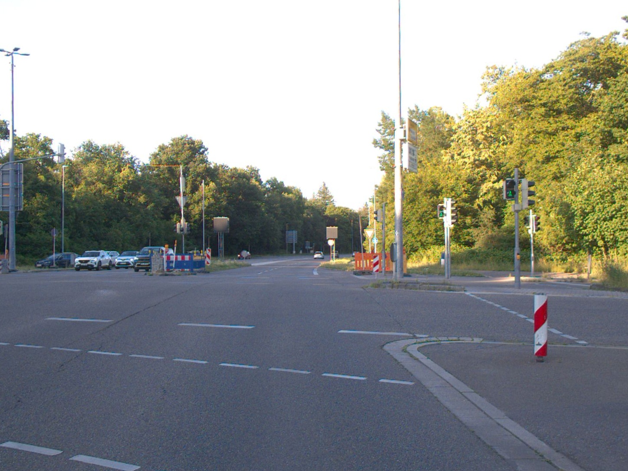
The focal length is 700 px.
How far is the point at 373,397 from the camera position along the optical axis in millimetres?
6982

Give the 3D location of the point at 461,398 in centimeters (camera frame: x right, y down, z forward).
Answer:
(147, 155, 706)

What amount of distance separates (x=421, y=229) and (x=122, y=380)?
52.0 m

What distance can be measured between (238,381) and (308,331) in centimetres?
430

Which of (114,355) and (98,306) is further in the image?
(98,306)

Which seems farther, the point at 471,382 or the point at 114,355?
the point at 114,355

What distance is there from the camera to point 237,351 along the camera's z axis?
9735mm

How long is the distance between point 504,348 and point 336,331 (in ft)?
9.63

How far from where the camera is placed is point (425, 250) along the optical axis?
59.3 metres

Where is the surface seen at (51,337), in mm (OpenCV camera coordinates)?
(-4211, 1561, 11126)

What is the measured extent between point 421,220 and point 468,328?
159 ft

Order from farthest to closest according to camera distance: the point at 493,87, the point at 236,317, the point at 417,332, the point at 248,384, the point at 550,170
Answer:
the point at 493,87
the point at 550,170
the point at 236,317
the point at 417,332
the point at 248,384

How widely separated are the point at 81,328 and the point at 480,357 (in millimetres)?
6975

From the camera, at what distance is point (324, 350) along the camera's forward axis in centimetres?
982

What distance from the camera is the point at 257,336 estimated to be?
1121 centimetres

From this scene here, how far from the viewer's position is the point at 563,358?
28.9 feet

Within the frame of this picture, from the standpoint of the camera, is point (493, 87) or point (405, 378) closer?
point (405, 378)

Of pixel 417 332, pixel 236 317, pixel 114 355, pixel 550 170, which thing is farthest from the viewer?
pixel 550 170

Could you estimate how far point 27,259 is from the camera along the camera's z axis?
69.4 meters

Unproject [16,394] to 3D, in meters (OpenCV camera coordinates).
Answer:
(-2.97, 1.52, 6.92)

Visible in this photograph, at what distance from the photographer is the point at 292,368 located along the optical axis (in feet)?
27.7

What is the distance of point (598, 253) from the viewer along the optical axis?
42524 mm

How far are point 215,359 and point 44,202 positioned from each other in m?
73.5
